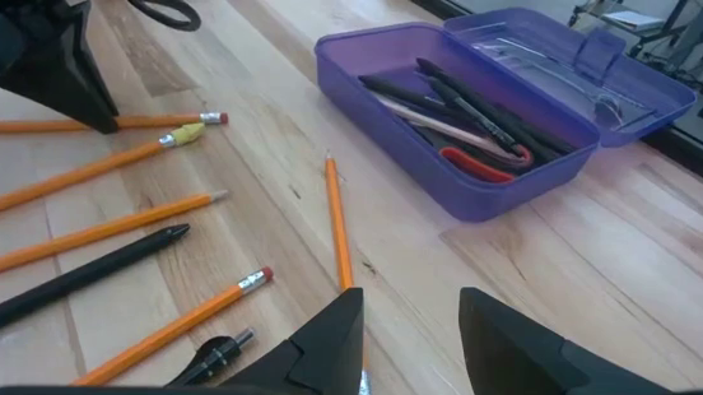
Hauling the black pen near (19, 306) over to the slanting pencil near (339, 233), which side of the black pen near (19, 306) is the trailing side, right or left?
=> left
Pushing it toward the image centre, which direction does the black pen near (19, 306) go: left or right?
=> right
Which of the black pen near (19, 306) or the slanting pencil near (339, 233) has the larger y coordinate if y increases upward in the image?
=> the slanting pencil
